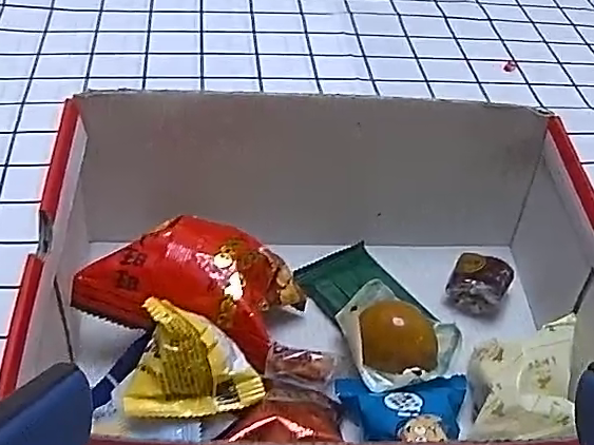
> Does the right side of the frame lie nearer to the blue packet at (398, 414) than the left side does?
yes
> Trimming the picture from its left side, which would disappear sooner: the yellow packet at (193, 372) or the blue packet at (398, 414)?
the yellow packet
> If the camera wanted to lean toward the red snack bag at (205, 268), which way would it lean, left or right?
left
